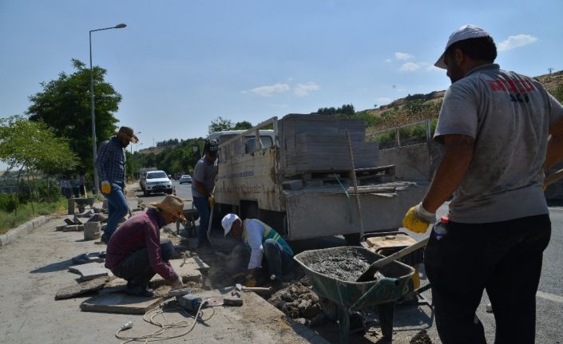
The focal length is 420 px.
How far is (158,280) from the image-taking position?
4898 millimetres

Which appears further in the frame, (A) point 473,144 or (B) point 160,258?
(B) point 160,258

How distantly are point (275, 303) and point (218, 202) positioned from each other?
5.09 meters

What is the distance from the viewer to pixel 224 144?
28.6 ft

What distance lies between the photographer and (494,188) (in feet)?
6.58

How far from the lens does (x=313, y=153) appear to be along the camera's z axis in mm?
5602

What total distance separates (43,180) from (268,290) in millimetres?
24868

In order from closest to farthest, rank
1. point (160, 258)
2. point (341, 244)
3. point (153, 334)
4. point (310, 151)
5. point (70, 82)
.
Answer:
point (153, 334) → point (160, 258) → point (310, 151) → point (341, 244) → point (70, 82)

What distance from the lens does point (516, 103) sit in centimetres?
202

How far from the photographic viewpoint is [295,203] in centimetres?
526

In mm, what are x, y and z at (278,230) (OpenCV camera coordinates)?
(-51, 937, 6781)

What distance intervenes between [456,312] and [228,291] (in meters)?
2.86

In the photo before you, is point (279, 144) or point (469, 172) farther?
point (279, 144)

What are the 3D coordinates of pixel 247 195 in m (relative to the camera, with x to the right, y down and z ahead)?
(-0.56, 0.40, 6.98)

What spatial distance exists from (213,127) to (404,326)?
122 ft

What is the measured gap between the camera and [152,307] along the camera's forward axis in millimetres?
4082

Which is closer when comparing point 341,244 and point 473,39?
point 473,39

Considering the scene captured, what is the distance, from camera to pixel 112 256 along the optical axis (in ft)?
14.4

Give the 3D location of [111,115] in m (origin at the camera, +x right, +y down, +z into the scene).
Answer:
(-12.54, -4.18, 31.11)

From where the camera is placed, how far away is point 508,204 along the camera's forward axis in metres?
1.98

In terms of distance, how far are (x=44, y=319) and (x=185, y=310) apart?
4.23 ft

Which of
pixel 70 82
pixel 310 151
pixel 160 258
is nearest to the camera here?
pixel 160 258

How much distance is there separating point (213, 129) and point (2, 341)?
3652 cm
